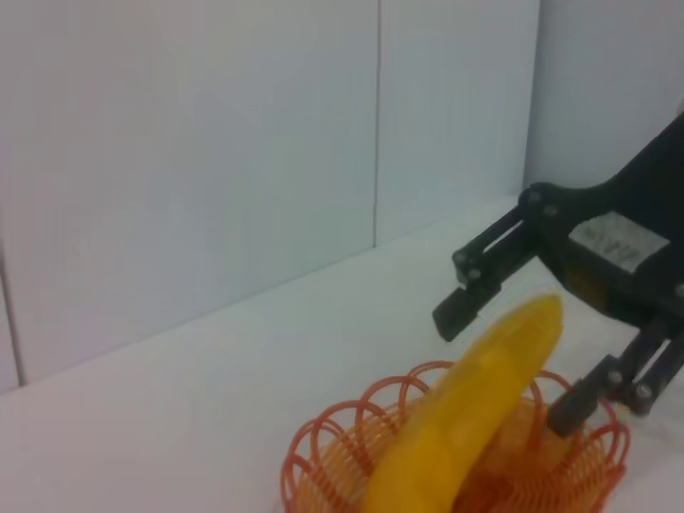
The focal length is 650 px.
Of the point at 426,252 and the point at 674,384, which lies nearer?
the point at 674,384

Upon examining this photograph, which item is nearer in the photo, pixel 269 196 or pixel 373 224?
pixel 269 196

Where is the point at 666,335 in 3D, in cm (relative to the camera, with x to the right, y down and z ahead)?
(12.7, 2.9, 25.1)

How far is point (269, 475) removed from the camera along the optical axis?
13.77 inches

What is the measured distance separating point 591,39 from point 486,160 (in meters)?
0.211

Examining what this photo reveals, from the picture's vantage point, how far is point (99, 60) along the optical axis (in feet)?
1.388

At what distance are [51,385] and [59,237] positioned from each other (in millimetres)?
99

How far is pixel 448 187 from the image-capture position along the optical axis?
0.802 meters

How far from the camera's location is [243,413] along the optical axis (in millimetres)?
406

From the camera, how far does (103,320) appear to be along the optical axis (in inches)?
18.57

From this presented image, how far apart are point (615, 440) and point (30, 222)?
14.04 inches

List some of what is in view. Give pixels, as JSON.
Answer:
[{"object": "banana", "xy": [465, 428]}]

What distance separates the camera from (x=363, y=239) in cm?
69.1

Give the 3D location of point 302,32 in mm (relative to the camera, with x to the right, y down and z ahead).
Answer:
(-27, -192, 554)

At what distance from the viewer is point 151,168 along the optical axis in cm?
47.0

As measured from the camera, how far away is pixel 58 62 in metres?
0.403

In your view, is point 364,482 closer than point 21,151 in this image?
Yes

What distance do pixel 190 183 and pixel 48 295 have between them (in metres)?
0.131
